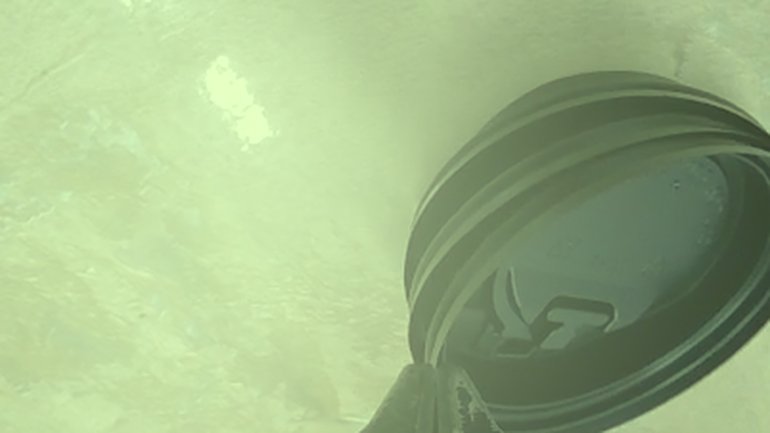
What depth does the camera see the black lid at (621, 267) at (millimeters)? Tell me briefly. 180 millimeters from the camera.
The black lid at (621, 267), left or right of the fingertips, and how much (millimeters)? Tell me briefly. Probably 44 millimeters to the right.
